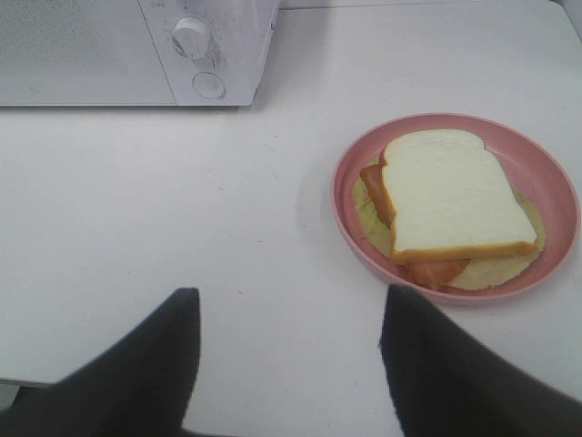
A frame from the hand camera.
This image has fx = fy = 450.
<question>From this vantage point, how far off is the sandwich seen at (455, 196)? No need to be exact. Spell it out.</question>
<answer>thirty-eight centimetres</answer>
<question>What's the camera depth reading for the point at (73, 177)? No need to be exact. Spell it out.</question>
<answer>fifty-one centimetres</answer>
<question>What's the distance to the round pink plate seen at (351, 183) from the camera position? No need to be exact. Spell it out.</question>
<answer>forty-four centimetres</answer>
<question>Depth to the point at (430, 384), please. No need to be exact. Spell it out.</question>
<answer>nine centimetres</answer>
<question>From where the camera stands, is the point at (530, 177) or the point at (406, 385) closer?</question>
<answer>the point at (406, 385)</answer>
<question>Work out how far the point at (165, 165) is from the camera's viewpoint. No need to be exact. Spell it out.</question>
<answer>fifty-one centimetres</answer>
